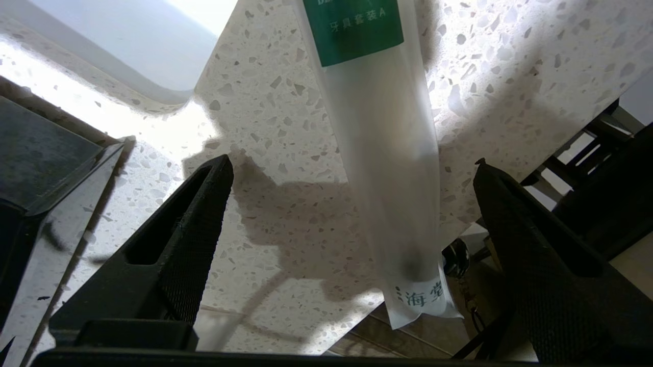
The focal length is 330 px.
**Estimate the distance from the camera to the speckled counter near (285,132). I need it in millimeters. Answer in JSON.**
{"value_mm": 128}

**Distance of the speckled counter near (285,132) relative to the point at (116,178) in millimeters? Answer in JSON.**
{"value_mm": 76}

**Depth of the point at (49,209) from the viewer in millimeters? Answer in JSON.**
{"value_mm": 91}

